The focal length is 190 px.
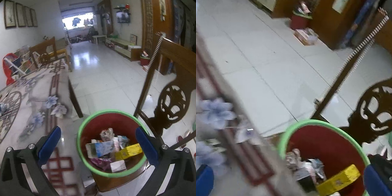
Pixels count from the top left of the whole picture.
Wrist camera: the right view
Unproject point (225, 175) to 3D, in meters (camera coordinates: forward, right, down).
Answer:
(0.234, -0.097, 0.109)

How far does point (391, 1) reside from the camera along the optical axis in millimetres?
2362

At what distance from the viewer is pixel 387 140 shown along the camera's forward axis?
5.134ft

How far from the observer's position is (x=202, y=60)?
0.368 meters

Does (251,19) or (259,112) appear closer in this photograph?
(259,112)

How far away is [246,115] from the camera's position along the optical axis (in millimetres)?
323

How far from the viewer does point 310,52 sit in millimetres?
2085

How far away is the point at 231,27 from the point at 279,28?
612 mm

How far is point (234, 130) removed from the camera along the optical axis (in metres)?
0.287

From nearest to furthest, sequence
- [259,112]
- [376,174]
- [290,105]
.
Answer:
[376,174] < [259,112] < [290,105]

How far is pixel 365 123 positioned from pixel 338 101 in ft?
3.502

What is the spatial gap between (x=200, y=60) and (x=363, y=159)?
46.3 cm

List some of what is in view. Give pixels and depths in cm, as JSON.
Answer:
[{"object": "bin", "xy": [346, 137], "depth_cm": 48.3}, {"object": "yellow box", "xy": [337, 180], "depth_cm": 42.3}]

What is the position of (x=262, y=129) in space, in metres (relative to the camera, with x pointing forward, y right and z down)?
(1.197, -0.203, 0.201)

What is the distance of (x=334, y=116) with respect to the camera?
1522 mm

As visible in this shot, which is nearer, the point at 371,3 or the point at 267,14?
the point at 371,3

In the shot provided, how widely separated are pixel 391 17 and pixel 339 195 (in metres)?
3.463

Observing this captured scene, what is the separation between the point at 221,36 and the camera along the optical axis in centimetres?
173.8
